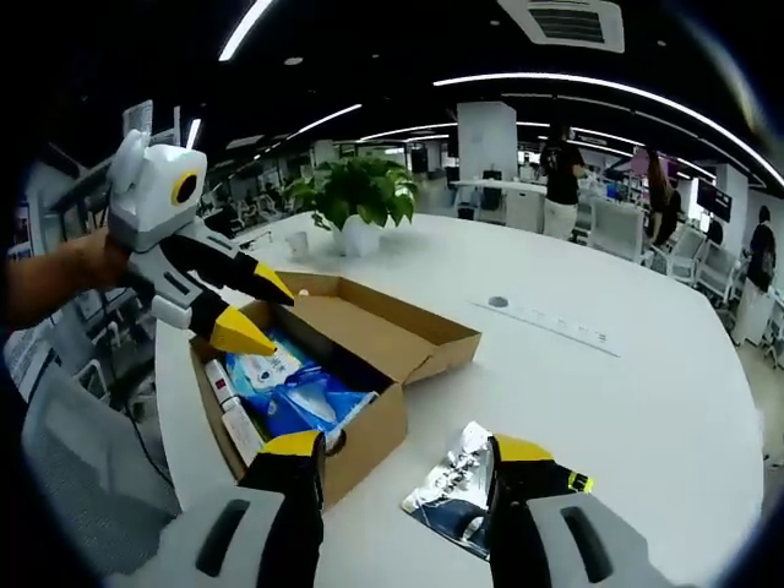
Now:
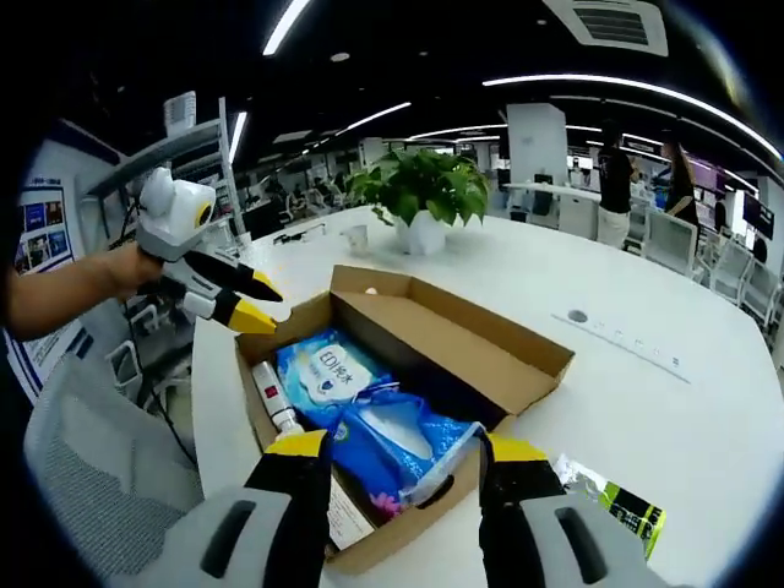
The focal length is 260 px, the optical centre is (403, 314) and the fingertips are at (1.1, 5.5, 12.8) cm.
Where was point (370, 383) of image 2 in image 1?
[298, 369]
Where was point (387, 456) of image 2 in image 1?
[303, 422]
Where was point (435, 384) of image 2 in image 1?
[345, 365]
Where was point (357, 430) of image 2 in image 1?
[282, 405]
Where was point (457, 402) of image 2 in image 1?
[365, 379]
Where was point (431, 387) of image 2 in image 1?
[345, 369]
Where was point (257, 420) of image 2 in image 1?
[211, 411]
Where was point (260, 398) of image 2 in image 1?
[212, 390]
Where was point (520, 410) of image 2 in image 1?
[409, 381]
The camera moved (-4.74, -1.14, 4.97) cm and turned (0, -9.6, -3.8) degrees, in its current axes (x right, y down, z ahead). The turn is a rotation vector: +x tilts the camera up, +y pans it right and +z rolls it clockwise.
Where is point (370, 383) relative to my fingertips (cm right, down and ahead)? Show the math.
In image 1: (298, 369)
Lens distortion: too large to triangulate
Depth by eye ~ 27.2 cm
Right of the camera ~ -3.5 cm
Down from the camera ~ 7.4 cm
From the fingertips = (right, down, depth) - fingertips = (-3.5, 7.4, 27.2) - (1.1, 5.5, 12.8) = (-4.6, 1.9, 14.4) cm
If I closed now, would that point be between the fingertips? no
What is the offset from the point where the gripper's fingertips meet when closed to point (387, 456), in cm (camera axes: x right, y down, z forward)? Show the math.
In image 1: (303, 422)
Lens distortion: large, but it mostly cancels out here
Without the rotation = (303, 422) rotated by (0, 9.6, 3.8) degrees = (344, 411)
Shift in y = 411 - 456 = -45 px
Pixels from centre = 411 - 314 = 97 px
Depth = (focal length * move down - pixels from centre * move ahead) / shift = (260 * (-1.14) - 97 * 4.97) / (-45) = (-296.4 - 482.09) / (-45) = -778.49 / (-45) = 17.3 cm
Right of the camera ~ -1.2 cm
Down from the camera ~ 10.6 cm
From the fingertips = (right, down, depth) - fingertips = (-1.2, 10.6, 17.3) - (1.1, 5.5, 12.8) = (-2.3, 5.1, 4.5) cm
If I closed now, would that point be between the fingertips? no
